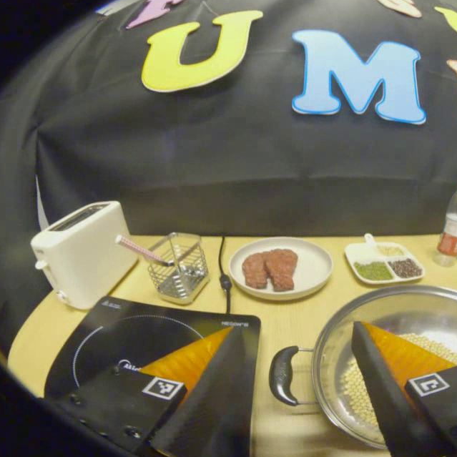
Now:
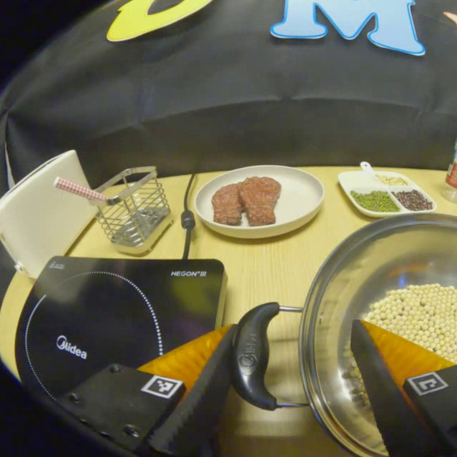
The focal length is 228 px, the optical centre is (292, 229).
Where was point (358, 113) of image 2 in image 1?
[364, 190]
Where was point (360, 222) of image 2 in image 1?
[360, 289]
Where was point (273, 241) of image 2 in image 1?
[292, 302]
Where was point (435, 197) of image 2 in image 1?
[425, 263]
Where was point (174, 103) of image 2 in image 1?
[209, 174]
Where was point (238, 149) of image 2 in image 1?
[263, 219]
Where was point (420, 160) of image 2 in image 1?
[417, 227]
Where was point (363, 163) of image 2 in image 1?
[367, 235]
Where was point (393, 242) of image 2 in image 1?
[385, 304]
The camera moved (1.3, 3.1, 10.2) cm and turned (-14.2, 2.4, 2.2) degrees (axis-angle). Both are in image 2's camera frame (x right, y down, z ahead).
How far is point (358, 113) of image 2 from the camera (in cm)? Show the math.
Match in image 1: (364, 190)
Lens distortion: too large to triangulate
Depth by eye ≈ 42.2 cm
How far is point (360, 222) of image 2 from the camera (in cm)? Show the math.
Match in image 1: (360, 289)
Lens distortion: too large to triangulate
Depth by eye ≈ 34.6 cm
